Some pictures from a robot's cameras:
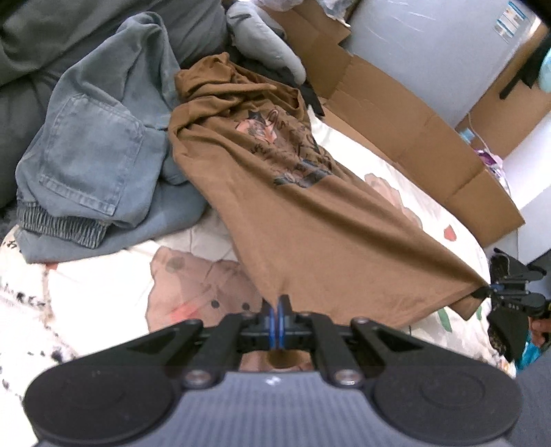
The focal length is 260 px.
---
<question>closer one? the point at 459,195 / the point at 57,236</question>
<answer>the point at 57,236</answer>
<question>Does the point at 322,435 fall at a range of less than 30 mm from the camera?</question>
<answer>no</answer>
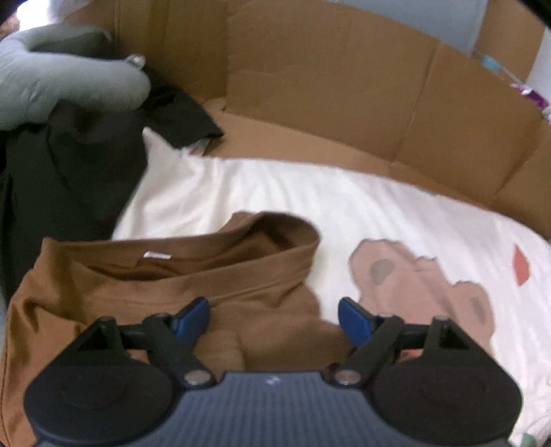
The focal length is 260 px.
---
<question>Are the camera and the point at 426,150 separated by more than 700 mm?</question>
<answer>no</answer>
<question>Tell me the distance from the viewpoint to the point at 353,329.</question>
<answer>114 mm</answer>
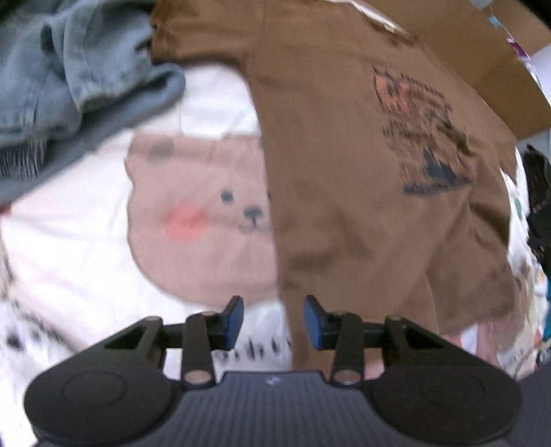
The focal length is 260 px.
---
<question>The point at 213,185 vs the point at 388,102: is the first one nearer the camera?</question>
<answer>yes</answer>
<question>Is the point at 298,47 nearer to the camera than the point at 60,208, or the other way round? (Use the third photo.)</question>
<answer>the point at 60,208</answer>
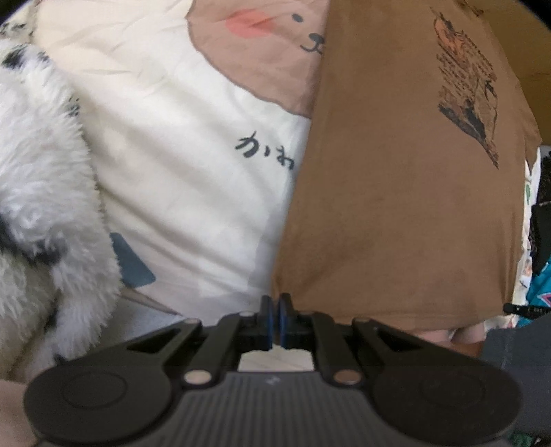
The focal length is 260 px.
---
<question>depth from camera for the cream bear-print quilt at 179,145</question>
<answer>130 mm</answer>
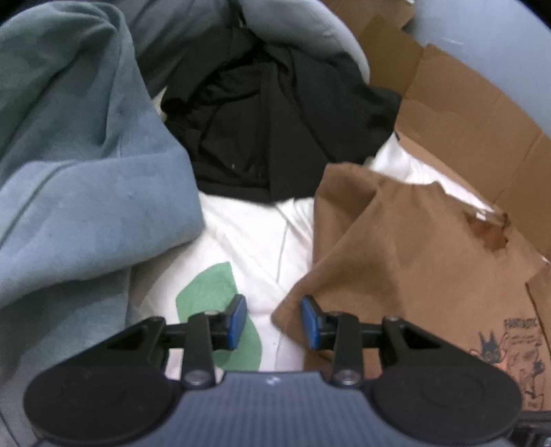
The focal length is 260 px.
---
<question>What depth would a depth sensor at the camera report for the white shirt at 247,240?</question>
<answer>178 mm</answer>
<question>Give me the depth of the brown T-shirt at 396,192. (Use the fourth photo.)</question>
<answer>170 mm</answer>
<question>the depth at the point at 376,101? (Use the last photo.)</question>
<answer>222 mm</answer>
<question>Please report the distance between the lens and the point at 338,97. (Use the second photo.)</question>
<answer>324 mm</answer>
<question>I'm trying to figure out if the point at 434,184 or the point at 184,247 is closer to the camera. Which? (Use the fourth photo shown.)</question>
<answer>the point at 184,247</answer>
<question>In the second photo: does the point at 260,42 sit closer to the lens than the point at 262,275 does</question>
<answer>no</answer>
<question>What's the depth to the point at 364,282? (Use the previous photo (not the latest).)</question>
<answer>179 mm</answer>
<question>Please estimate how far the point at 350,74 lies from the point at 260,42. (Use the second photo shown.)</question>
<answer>135 mm</answer>
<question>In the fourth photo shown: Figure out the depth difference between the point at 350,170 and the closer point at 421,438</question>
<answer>126 mm</answer>
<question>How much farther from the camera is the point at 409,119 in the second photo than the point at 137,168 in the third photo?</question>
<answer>106 mm</answer>
